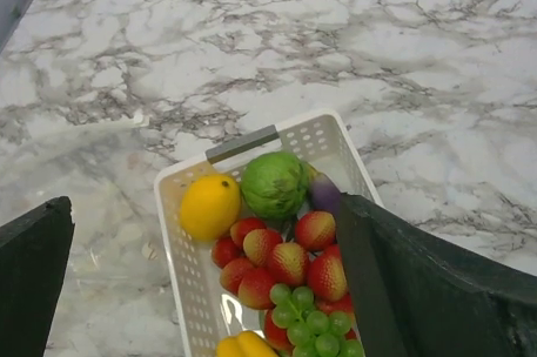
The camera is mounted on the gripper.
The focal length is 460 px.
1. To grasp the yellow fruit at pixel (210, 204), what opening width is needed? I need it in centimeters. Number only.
6.4
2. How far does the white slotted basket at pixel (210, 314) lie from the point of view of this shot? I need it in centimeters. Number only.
48.6
